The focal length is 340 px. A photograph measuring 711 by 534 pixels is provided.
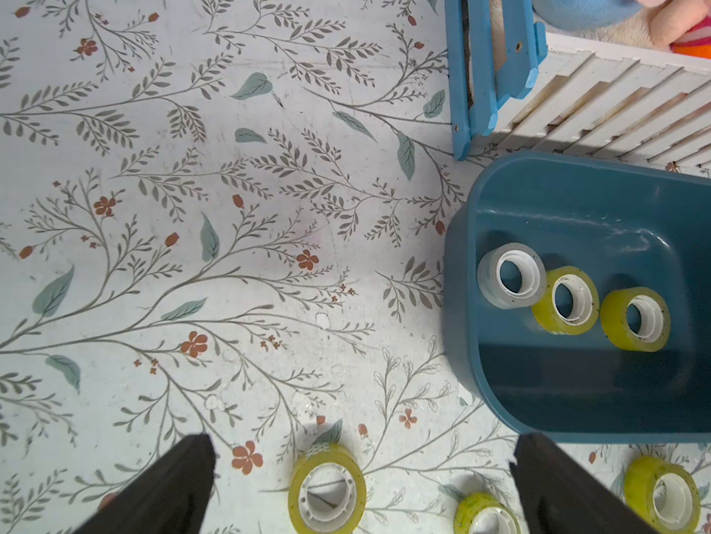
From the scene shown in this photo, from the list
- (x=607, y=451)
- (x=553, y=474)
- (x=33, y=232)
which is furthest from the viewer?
(x=607, y=451)

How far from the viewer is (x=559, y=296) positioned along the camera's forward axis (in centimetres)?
25.9

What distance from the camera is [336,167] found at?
0.853ft

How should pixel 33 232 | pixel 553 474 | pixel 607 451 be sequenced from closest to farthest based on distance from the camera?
pixel 553 474, pixel 33 232, pixel 607 451

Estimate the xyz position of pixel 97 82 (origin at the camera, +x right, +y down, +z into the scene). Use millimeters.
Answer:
(-182, -123, 246)

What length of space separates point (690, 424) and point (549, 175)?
181 mm

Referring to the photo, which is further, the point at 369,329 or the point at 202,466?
the point at 369,329

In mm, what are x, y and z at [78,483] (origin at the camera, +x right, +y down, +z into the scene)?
(-161, 119, 207)

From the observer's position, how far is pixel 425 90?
284 mm

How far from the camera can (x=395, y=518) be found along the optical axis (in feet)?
0.744

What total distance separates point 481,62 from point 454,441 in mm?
259

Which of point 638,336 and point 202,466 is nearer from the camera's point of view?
point 202,466

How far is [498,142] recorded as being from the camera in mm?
281

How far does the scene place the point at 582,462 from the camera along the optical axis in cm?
24.6

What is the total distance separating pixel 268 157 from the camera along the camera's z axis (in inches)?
9.98

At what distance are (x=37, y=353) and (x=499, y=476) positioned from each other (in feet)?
1.022

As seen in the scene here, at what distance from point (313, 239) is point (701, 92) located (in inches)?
11.28

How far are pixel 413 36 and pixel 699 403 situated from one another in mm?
362

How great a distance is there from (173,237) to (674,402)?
394 mm

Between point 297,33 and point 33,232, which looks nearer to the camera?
point 33,232

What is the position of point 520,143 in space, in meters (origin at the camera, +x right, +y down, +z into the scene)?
(0.143, -0.100, 0.280)

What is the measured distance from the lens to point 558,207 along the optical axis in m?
0.269

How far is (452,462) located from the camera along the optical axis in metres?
0.237
